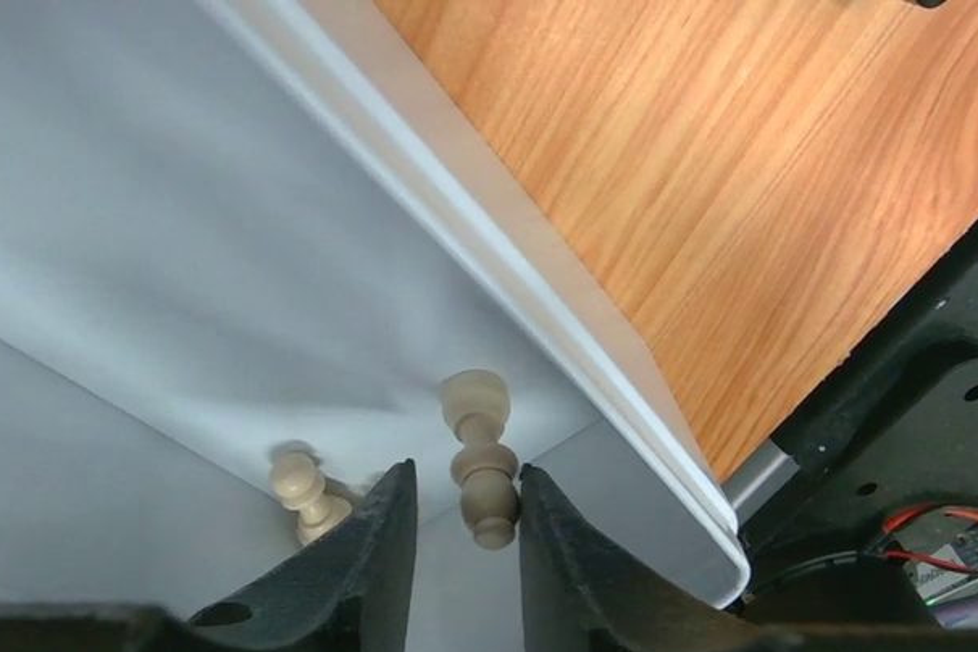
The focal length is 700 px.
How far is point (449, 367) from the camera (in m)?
0.16
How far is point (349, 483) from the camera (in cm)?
18.5
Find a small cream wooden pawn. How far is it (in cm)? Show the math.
Position in the image: (473, 396)
Endpoints: (453, 464), (515, 455)
Size in pixels = √((515 − 453)² + (464 − 455)²) = 63 px
Actual size ≈ 1.3 cm
Depth = focal length × actual size / size in pixels = 700 × 1.3 / 63 = 14.4 cm
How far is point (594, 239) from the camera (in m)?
0.15
